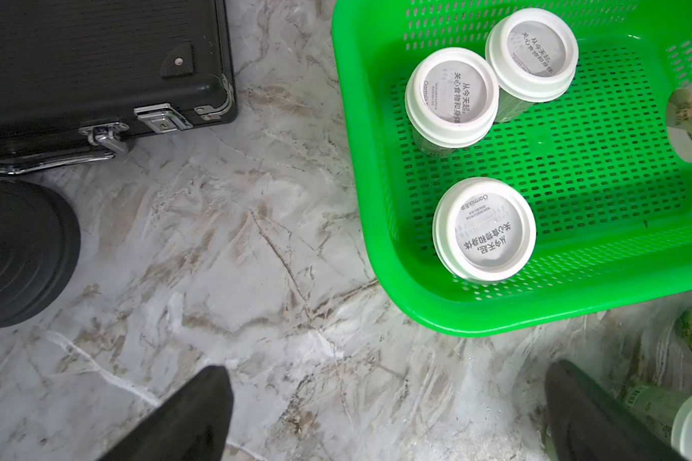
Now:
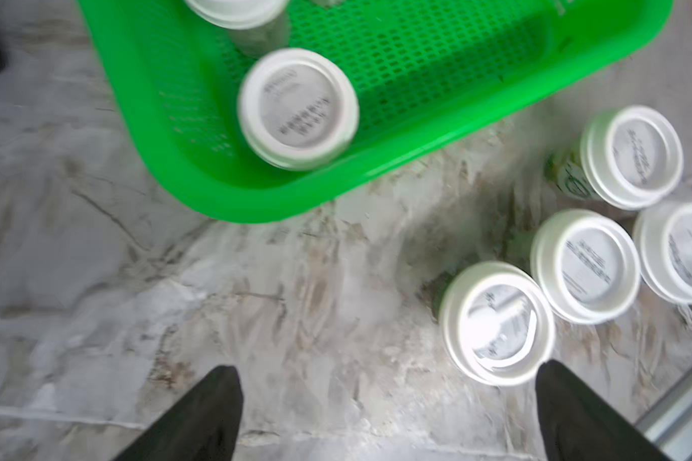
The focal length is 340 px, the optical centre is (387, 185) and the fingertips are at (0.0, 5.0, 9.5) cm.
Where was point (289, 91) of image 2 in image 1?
[480, 212]
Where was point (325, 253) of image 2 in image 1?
[453, 348]
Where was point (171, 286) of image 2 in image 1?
[317, 338]
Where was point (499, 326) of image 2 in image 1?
out of view
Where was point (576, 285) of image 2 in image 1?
out of view
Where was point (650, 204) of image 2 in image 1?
out of view
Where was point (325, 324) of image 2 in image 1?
[439, 417]
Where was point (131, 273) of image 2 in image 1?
[288, 316]
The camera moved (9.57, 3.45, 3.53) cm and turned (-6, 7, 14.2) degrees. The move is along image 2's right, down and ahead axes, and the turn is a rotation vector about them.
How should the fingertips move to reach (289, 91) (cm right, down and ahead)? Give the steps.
Same point in image 1: (480, 212)
Lens distortion: small
Corrected for the turn = (480, 212) rotated by (6, -7, -14.2) degrees = (436, 158)
Disparity in x = 436 − 289 = 147 px
Pixels from centre = 436 − 387 = 49 px
Depth = (focal length × move right − pixels from centre × move ahead) ÷ disparity = (340 × 9.57 − 49 × 3.53) ÷ 147 = (3253.8 − 172.97) ÷ 147 = 3080.83 ÷ 147 = 21.0 cm
Right of the camera ≈ -6.0 cm
Down from the camera ≈ -5.4 cm
From the fingertips = (right, down, depth) − fingertips = (-6.0, -5.4, 21.0) − (0.0, 5.0, 9.5) = (-6.0, -10.4, 11.5) cm
Is that point where the fingertips would close? no
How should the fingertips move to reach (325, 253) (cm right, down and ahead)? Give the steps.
Same point in image 1: (453, 348)
Lens distortion: small
Corrected for the turn = (453, 348) rotated by (6, -7, -14.2) degrees = (440, 289)
Disparity in x = 440 − 325 = 115 px
Pixels from centre = 440 − 387 = 53 px
Depth = (focal length × move right − pixels from centre × move ahead) ÷ disparity = (340 × 9.57 − 53 × 3.53) ÷ 115 = (3253.8 − 187.09) ÷ 115 = 3066.71 ÷ 115 = 26.7 cm
Right of the camera ≈ -4.8 cm
Down from the camera ≈ 5.0 cm
From the fingertips = (right, down, depth) − fingertips = (-4.8, 5.0, 26.7) − (0.0, 5.0, 9.5) = (-4.8, 0.0, 17.2) cm
Is that point where the fingertips would close? no
